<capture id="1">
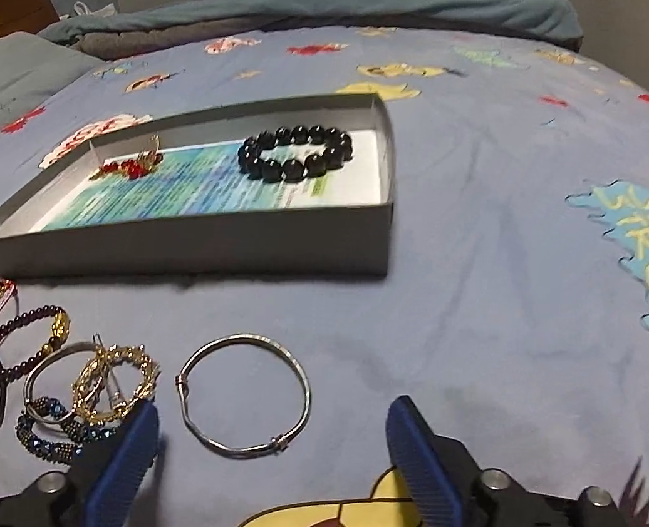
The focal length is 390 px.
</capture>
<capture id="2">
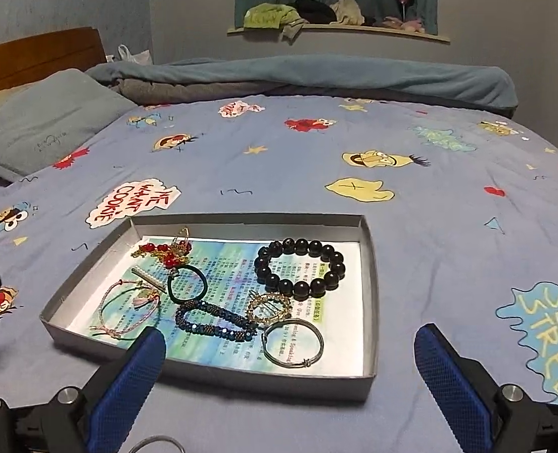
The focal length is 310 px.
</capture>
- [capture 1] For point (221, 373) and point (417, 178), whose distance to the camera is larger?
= point (417, 178)
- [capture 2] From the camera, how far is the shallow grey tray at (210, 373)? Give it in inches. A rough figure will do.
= 7
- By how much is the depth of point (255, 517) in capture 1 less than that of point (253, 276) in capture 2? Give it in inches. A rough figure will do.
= 8
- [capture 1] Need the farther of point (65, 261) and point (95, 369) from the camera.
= point (65, 261)
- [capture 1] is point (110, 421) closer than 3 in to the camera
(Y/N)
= N
